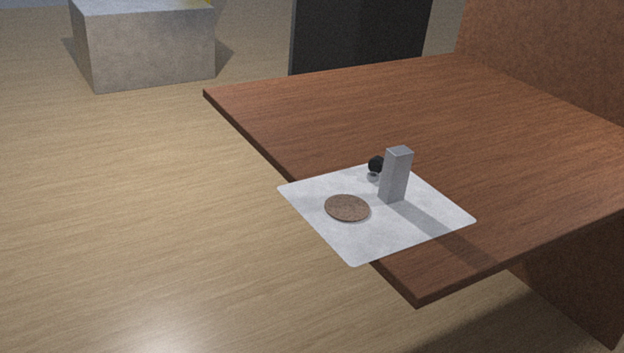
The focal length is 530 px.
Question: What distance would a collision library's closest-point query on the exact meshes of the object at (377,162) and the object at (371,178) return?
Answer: 0.008m

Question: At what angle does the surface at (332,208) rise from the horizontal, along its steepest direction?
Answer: 0°

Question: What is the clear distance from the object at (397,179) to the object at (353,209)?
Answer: 0.040m

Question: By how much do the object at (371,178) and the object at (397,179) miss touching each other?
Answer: 0.050m

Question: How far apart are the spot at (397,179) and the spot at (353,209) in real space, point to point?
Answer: 0.116m

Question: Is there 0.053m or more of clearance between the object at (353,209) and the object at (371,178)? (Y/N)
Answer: Y

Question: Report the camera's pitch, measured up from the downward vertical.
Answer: 58°

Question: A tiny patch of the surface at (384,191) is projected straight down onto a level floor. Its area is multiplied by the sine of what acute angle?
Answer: 0°

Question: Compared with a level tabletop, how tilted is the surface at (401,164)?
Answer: 90°

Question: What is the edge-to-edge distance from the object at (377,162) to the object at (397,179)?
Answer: 0.070m

